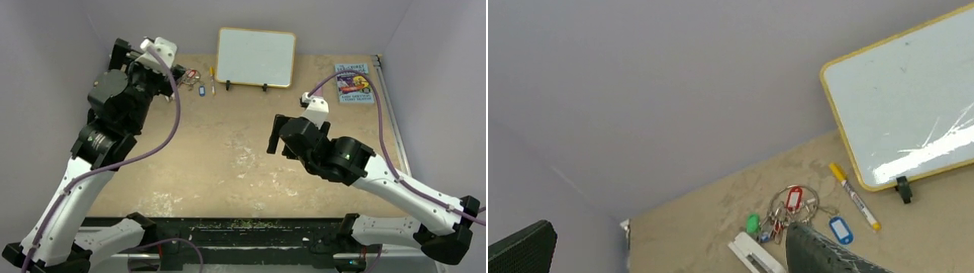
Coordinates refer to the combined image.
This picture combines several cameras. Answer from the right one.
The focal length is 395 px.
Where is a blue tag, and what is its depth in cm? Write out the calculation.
Pixel: (842, 230)
Edge pixels: (832, 217), (849, 243)
Apparent size = √((849 − 832)² + (243 − 217)²) = 31 px
Actual size ≈ 4.7 cm
Depth = focal length × actual size / apparent size = 395 × 4.7 / 31 = 59.9 cm
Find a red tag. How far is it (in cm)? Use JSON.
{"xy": [793, 198], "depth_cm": 67.1}
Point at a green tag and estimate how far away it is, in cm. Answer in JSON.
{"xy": [753, 223], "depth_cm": 67.1}
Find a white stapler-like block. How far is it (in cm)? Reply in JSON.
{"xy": [757, 260], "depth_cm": 61.4}
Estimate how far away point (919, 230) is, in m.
0.54
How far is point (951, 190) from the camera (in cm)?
54.7
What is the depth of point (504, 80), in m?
0.58
